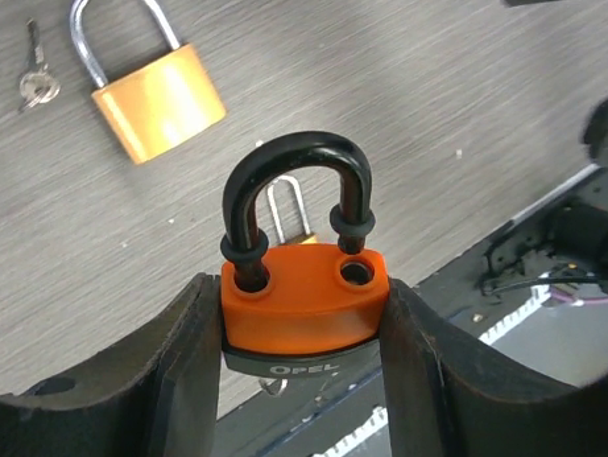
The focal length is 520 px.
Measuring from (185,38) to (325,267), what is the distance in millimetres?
240

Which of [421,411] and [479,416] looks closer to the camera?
[479,416]

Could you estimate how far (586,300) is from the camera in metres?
0.60

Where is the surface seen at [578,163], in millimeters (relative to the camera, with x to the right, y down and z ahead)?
(283, -67, 523)

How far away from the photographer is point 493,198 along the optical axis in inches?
19.17

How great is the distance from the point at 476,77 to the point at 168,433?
1.375 ft

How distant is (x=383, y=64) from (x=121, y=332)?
0.27m

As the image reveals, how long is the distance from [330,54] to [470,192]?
0.629 feet

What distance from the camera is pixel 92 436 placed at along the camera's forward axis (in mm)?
54

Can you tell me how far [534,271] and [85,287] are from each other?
0.42 m

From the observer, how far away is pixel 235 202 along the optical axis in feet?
0.36

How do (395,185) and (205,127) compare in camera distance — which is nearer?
(205,127)

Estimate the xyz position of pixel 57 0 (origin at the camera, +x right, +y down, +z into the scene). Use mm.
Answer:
(-137, -127, 287)

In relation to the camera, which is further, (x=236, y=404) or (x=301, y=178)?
(x=236, y=404)

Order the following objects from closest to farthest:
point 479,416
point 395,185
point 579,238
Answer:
point 479,416
point 395,185
point 579,238

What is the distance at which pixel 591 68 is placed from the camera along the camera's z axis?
0.49m

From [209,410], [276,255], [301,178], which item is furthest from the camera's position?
[301,178]

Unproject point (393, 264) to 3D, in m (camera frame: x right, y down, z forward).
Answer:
(0.080, 0.032, 0.459)

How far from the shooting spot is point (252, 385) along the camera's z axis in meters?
0.43

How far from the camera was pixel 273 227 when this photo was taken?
393 millimetres

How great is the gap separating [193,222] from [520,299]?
1.201ft

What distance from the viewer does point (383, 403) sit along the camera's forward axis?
0.51 meters

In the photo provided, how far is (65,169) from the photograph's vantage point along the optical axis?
31.7cm
